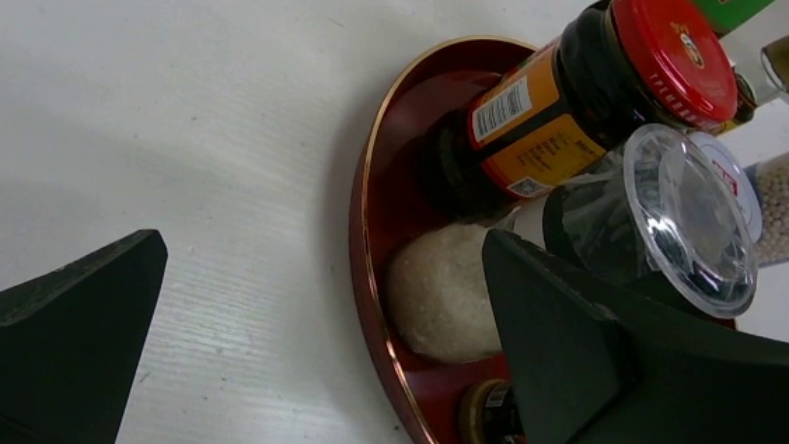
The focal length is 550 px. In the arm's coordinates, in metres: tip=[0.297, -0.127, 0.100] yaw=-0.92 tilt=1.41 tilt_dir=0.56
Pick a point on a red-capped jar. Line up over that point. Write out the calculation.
Red-capped jar: at (639, 60)
Spot straight below the gripper: (209, 315)
Gap right in the image ≈ 0.101 m
Gap up in the image ≈ 0.074 m
Image right, in the arm's axes = (cos(yaw), sin(yaw)) = (cos(-0.92), sin(-0.92)) = (0.606, -0.796)
Image up, in the arm's axes = (-sin(yaw), cos(yaw)) = (0.796, 0.606)
Move = gap right × image right + gap up × image up = 0.101 × (0.606, -0.796) + 0.074 × (0.796, 0.606) = (0.120, -0.036) m
Goal = tip + move = (0.297, -0.127) + (0.120, -0.036) = (0.417, -0.163) m
Distance to move = √(0.120² + (-0.036)²) = 0.125 m
Lined up already (within 0.02 m)? 0.125 ≥ 0.02, so no
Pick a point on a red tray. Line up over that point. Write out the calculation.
Red tray: at (391, 212)
Spot straight below the gripper: (209, 315)
Gap right in the image ≈ 0.086 m
Gap up in the image ≈ 0.063 m
Image right, in the arm's axes = (cos(yaw), sin(yaw)) = (cos(-0.92), sin(-0.92)) = (0.606, -0.796)
Image up, in the arm's axes = (-sin(yaw), cos(yaw)) = (0.796, 0.606)
Move = gap right × image right + gap up × image up = 0.086 × (0.606, -0.796) + 0.063 × (0.796, 0.606) = (0.102, -0.030) m
Goal = tip + move = (0.297, -0.127) + (0.102, -0.030) = (0.399, -0.157) m
Distance to move = √(0.102² + (-0.030)²) = 0.106 m
Lined up already (within 0.02 m)? 0.106 ≥ 0.02, so no
